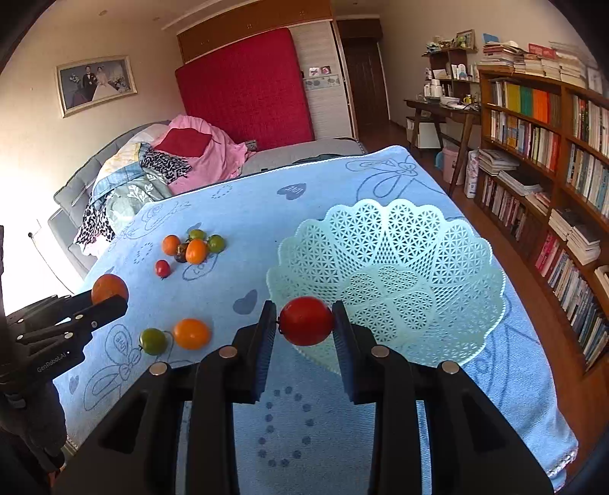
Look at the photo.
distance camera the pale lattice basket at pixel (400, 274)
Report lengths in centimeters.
24.7 centimeters
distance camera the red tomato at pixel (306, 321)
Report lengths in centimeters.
11.0 centimeters
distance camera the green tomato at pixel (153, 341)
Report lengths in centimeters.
22.5 centimeters
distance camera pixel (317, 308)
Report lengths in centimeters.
11.4 centimeters
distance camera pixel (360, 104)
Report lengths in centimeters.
444.3 centimeters
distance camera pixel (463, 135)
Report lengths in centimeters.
127.7 centimeters
